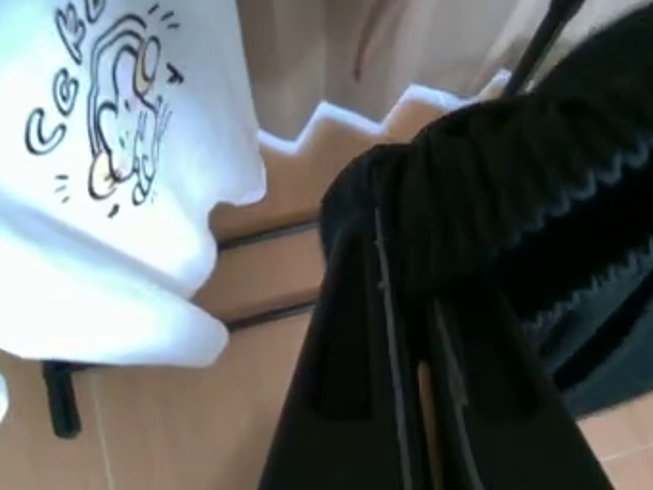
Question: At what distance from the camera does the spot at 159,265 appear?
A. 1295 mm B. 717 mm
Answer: B. 717 mm

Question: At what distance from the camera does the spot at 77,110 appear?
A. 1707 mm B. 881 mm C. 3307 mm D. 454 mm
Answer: D. 454 mm

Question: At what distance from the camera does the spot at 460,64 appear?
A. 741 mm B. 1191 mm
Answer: B. 1191 mm

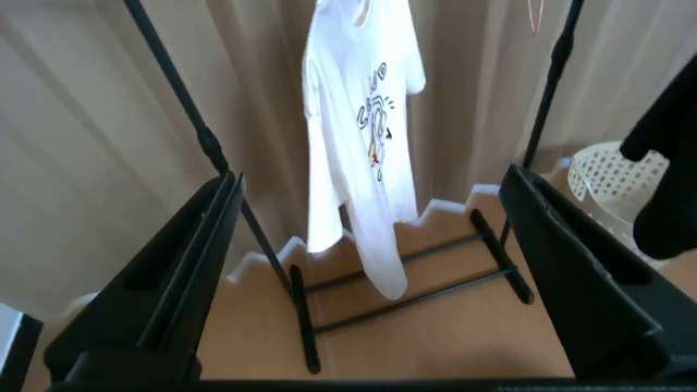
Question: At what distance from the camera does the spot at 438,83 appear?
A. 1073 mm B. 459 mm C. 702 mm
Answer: A. 1073 mm

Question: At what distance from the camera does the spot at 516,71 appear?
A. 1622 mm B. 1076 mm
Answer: B. 1076 mm

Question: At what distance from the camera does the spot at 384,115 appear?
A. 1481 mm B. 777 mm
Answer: B. 777 mm

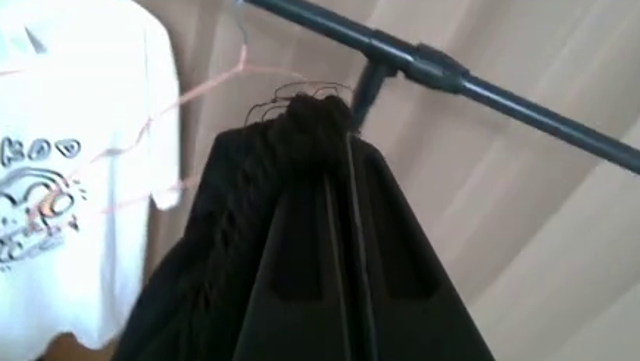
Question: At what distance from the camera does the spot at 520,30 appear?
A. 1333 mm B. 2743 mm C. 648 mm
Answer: C. 648 mm

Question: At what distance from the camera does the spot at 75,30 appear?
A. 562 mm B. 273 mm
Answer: A. 562 mm

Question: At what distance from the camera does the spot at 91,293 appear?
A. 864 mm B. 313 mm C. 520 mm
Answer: A. 864 mm

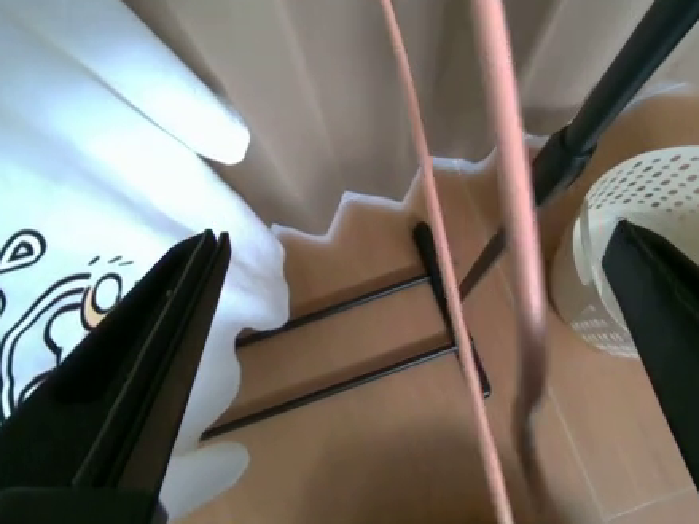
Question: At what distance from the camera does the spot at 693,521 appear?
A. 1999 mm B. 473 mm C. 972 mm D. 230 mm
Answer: C. 972 mm

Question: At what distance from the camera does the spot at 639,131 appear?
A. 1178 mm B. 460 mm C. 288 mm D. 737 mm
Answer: A. 1178 mm

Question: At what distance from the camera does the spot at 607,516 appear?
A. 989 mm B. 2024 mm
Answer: A. 989 mm

